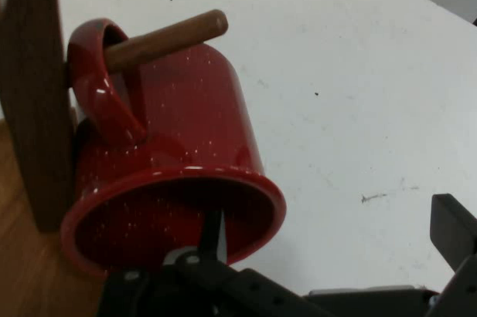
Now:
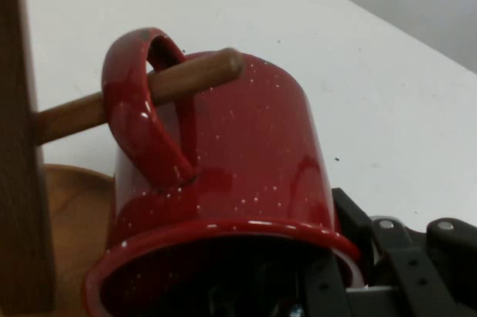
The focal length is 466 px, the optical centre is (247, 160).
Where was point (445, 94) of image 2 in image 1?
[416, 29]
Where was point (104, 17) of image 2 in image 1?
out of view
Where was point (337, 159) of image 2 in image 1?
[316, 93]
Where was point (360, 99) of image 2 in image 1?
[337, 38]
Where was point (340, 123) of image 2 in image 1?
[319, 62]
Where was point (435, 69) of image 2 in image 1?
[407, 5]
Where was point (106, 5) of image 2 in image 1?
out of view
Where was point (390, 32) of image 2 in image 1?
out of view
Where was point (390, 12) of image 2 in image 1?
out of view
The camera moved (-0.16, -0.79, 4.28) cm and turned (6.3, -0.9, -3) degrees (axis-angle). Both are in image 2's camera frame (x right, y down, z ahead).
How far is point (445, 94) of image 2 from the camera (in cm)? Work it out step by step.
Match in image 1: (416, 29)
Lens distortion: small
Corrected for the turn = (416, 29) rotated by (-6.3, 0.9, 3) degrees = (425, 91)
Shift in x = 425 - 445 = -20 px
Pixels from centre = 425 - 247 = 178 px
Depth = (focal length * move right - pixels from centre * move ahead) / shift = (466 * (-0.16) - 178 * 4.28) / (-20) = (-74.56 - 761.84) / (-20) = -836.4 / (-20) = 41.8 cm
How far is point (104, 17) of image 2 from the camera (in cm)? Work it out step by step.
Match in image 1: out of view, so can't triangulate
Depth by eye ≈ 38.5 cm
